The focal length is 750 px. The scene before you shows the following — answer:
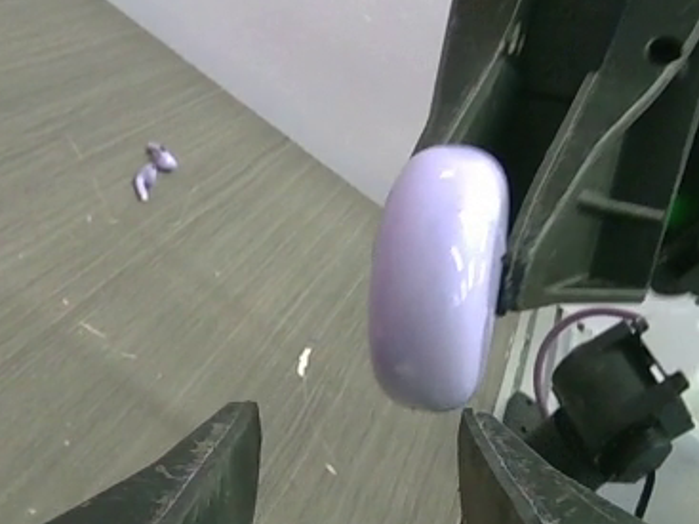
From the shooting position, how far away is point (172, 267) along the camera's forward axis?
53.2 centimetres

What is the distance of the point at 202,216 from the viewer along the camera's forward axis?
1.959 ft

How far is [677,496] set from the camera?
0.666 m

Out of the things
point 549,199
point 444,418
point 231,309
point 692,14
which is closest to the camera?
point 549,199

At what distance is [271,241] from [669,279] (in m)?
0.365

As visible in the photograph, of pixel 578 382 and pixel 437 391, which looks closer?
pixel 437 391

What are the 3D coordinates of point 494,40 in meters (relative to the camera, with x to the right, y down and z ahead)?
(0.036, -0.055, 0.192)

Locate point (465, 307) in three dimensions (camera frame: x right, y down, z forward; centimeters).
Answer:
(1.8, 0.7, 11.8)

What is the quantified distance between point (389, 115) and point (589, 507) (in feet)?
2.337

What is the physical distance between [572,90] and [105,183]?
42.5cm

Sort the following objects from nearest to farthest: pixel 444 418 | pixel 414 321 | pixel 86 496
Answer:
pixel 414 321 < pixel 86 496 < pixel 444 418

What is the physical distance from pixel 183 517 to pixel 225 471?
0.080 ft

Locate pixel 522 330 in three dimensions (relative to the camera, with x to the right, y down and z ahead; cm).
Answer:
(17.4, 7.0, 74.3)

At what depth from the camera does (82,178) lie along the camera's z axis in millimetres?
553

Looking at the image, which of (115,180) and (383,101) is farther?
(383,101)

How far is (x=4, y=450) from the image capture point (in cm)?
36.2

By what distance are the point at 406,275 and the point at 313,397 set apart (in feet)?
1.322

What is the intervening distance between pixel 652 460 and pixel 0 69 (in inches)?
21.93

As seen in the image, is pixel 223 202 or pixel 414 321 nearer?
pixel 414 321

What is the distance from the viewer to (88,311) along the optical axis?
45.9cm

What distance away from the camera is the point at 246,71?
0.802m

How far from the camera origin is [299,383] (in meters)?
0.512

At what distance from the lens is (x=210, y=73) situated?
786mm
